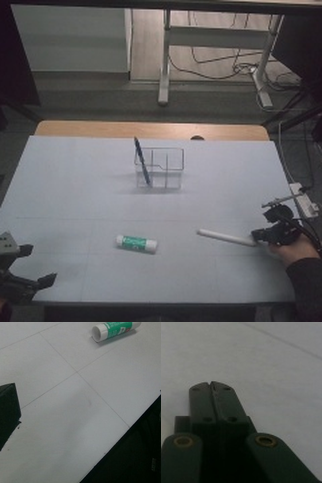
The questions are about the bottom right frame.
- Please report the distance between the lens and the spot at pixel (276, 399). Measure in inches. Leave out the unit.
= 4.7
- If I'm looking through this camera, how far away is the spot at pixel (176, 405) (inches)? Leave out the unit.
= 4.5
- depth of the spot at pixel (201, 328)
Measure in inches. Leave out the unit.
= 4.7
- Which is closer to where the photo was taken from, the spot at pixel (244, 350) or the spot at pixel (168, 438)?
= spot at pixel (168, 438)
